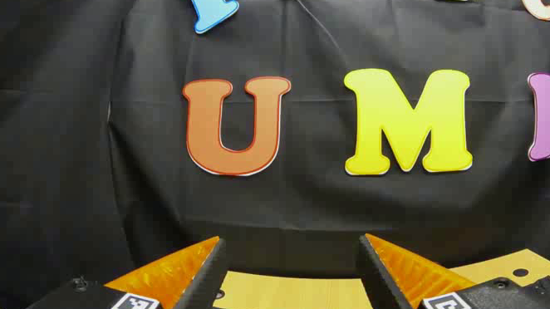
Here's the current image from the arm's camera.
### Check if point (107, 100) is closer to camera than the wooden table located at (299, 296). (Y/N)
N

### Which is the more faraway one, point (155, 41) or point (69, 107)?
Point (155, 41) is the farther one.

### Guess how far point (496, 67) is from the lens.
Roughly 19.4 inches from the viewpoint.

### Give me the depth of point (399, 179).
About 22.9 inches from the camera.

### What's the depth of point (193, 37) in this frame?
About 27.6 inches.

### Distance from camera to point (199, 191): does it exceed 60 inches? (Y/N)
N

